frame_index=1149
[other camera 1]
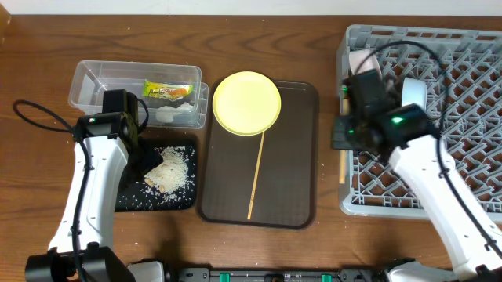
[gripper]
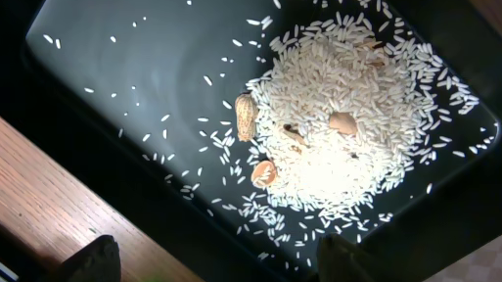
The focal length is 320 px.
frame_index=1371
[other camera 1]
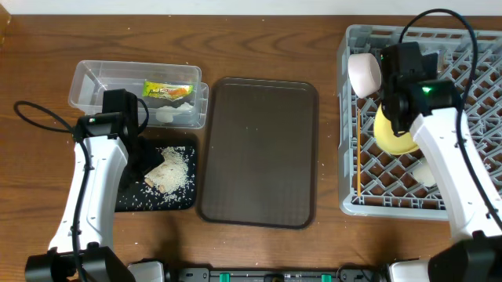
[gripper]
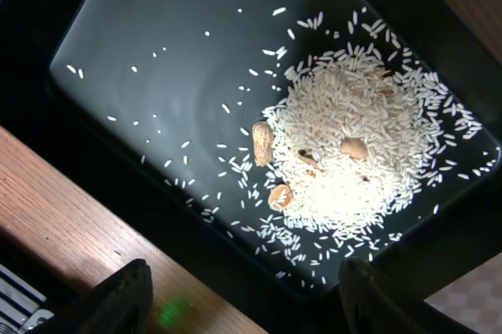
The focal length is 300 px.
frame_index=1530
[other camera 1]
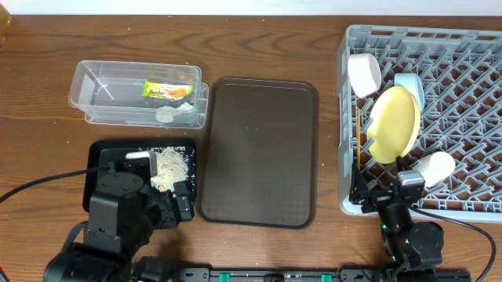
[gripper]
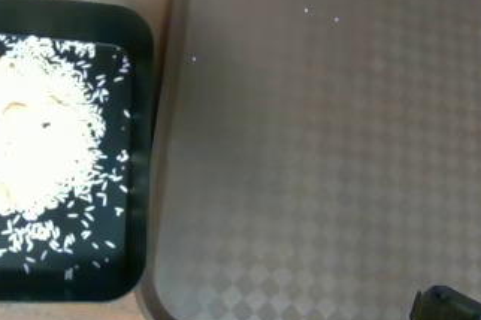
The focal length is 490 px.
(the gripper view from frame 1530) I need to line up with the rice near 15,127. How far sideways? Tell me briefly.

Maybe 4.4 in to the left.

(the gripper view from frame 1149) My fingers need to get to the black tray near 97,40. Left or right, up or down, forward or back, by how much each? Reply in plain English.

Looks like 2.8 in to the left, 1.6 in up and 4.9 in forward.

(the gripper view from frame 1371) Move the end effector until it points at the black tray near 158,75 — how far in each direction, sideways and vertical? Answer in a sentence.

Go 2.0 in to the left and 1.7 in up.

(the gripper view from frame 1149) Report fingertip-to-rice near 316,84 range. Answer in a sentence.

It's 4.5 in.

